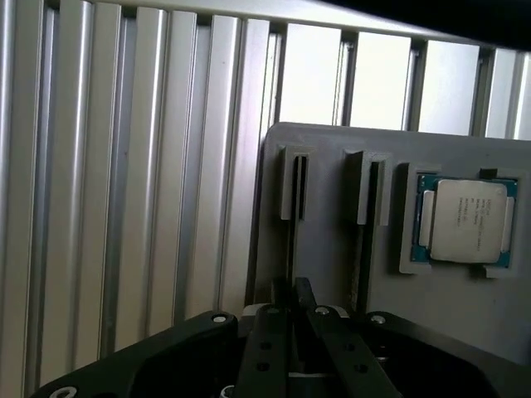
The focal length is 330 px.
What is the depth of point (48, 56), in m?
0.175
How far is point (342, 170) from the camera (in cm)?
17.5
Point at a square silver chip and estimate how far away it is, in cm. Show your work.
Location: (469, 217)
Endpoints: (464, 262), (473, 179)
Apparent size = √((473 - 464)² + (262 - 179)²) = 83 px
Real size ≈ 4.2 cm
Depth = focal length × real size / apparent size = 330 × 4.2 / 83 = 16.7 cm
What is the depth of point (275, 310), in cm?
11.9
